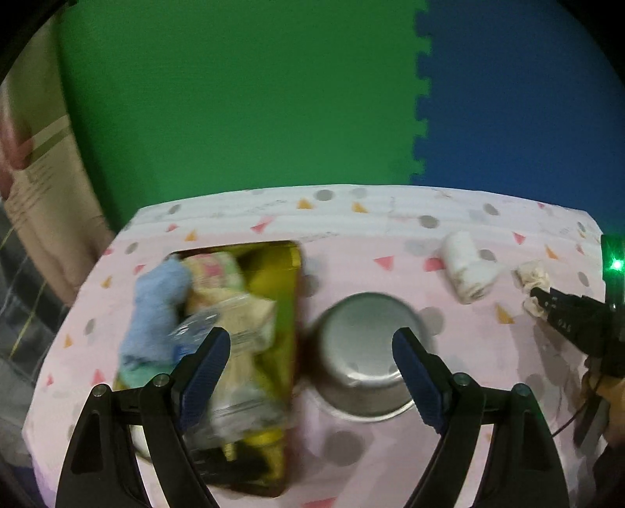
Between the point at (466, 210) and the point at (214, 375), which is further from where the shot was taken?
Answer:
the point at (466, 210)
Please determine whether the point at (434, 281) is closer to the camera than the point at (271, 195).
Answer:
yes
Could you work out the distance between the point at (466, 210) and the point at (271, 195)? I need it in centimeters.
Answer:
33.5 cm
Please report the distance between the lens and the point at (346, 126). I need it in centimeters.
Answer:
34.1 cm
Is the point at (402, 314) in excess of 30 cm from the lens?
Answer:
no
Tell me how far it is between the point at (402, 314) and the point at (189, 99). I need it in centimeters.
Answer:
47.2 cm
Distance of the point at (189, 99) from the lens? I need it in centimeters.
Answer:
31.8 cm
